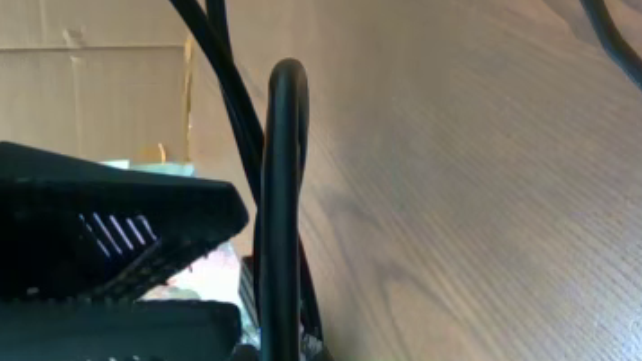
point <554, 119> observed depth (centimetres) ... 28.7
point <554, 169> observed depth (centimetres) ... 29.0
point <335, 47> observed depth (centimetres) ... 48.0
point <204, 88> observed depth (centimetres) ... 87.2
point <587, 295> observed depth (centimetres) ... 28.1
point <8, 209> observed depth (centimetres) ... 16.3
